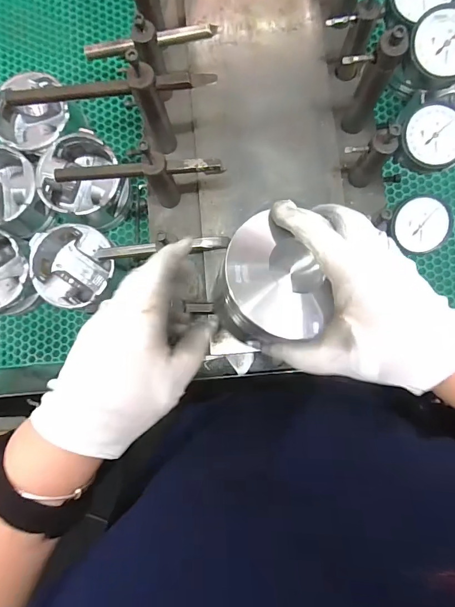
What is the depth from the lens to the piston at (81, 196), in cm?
48.4
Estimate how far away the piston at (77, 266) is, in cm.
47.2
